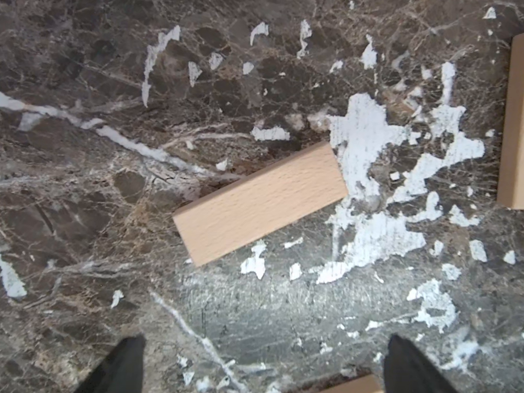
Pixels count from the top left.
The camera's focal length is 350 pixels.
The block at x=295, y=187 has a width of 30 millimetres.
End to end, the block at x=295, y=187 spans about 89 millimetres.
The block at x=295, y=187 has a depth from the camera of 184 millimetres.
